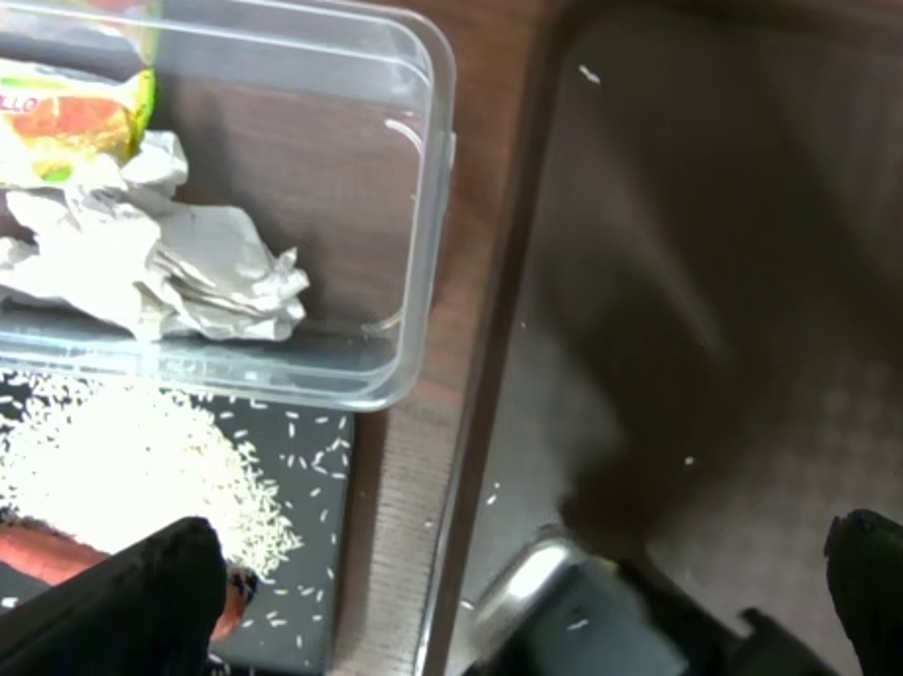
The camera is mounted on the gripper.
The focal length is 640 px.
### To reach the snack wrapper at column 6, row 122, how far do I go left or right, up or down, forward or back? (in metres) No need to be exact.
0.23 meters to the left, 0.03 meters up and 0.22 meters forward in the hand's frame.

